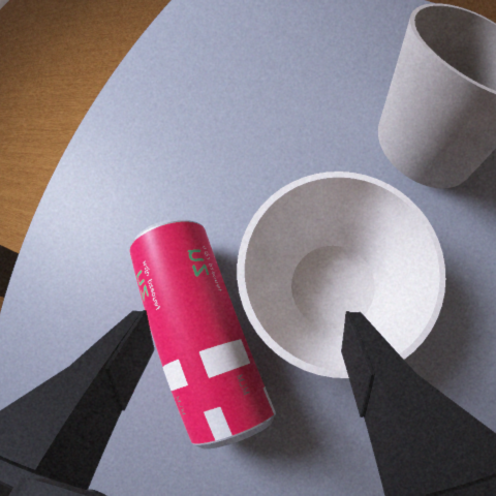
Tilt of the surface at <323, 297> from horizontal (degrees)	0
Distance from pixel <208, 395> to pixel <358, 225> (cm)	14.1
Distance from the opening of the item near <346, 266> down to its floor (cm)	5.1
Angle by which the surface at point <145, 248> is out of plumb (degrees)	71
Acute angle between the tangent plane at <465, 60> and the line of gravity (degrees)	1
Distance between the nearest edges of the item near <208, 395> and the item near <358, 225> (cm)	1.4
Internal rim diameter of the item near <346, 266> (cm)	10.9
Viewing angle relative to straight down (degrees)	20
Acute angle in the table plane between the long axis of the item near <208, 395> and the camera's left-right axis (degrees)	69
